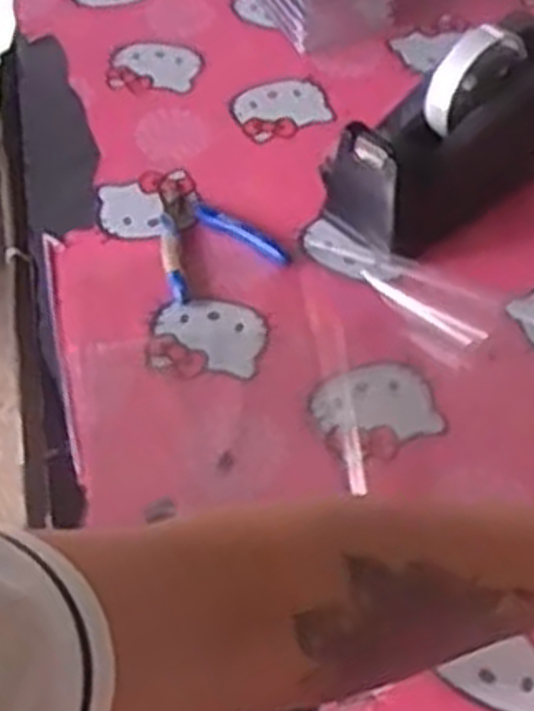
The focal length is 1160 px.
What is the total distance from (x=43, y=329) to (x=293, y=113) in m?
0.31

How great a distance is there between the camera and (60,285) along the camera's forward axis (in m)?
0.84

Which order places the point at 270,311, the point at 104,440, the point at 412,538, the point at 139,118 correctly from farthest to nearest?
the point at 139,118, the point at 270,311, the point at 104,440, the point at 412,538

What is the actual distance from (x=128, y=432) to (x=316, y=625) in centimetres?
35.4

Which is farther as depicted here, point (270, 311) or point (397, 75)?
point (397, 75)

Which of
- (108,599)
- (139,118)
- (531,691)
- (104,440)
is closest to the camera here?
(108,599)

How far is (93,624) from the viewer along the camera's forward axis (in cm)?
33.5

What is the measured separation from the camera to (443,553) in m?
0.45

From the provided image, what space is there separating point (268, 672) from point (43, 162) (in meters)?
0.61

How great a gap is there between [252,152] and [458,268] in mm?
207

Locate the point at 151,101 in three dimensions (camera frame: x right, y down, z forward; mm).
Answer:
(-100, -219, 991)

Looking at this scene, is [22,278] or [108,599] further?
[22,278]

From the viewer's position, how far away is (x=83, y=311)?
0.82 meters

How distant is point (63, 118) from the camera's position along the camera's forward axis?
3.163 feet

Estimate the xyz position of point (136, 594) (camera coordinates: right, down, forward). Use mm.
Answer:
(-42, 76, 372)

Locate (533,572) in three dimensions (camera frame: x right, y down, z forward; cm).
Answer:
(10.2, 8.4, 46.8)

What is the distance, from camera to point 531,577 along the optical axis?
1.535 ft

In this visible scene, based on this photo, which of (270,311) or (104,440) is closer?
(104,440)

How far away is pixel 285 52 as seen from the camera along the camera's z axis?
3.424ft

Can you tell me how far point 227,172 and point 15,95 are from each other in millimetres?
217

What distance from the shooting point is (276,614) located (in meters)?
0.41

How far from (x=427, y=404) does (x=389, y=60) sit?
0.37 meters

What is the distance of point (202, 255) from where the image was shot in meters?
0.84
